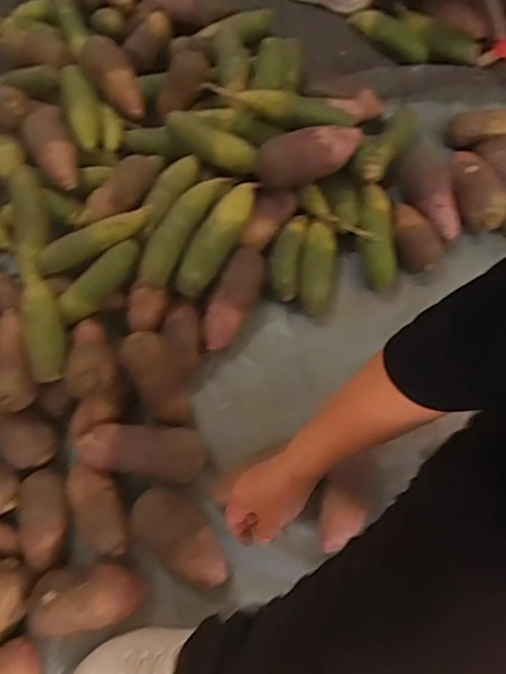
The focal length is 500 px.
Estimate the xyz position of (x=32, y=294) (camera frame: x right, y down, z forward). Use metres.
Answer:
(-0.338, -0.064, 0.760)

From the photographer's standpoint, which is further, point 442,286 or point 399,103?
point 399,103

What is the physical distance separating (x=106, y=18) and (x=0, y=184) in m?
0.42

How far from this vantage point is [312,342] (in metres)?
0.81

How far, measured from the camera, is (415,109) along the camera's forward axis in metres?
1.04

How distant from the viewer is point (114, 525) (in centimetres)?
66.5

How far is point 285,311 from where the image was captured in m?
0.84

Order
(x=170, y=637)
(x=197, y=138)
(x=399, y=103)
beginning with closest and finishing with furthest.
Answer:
(x=170, y=637)
(x=197, y=138)
(x=399, y=103)

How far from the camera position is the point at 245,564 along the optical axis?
0.67 metres

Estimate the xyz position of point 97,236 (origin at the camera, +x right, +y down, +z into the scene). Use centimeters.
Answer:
(-24.6, -15.9, 79.2)

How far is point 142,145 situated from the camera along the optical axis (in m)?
0.95

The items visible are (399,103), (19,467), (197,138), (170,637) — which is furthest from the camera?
(399,103)

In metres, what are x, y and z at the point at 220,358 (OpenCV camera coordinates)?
(-0.053, 0.036, 0.822)

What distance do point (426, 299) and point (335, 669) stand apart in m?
0.64

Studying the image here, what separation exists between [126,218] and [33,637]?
0.60 m

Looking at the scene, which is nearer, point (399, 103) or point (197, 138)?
point (197, 138)

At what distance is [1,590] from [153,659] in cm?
21.1

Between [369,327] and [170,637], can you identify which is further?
[369,327]

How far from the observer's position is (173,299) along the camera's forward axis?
782 mm

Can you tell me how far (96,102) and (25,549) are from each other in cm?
78.9

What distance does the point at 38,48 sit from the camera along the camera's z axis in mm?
993

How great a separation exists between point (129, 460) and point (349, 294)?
1.450 feet

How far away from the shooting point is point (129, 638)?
24.30 inches
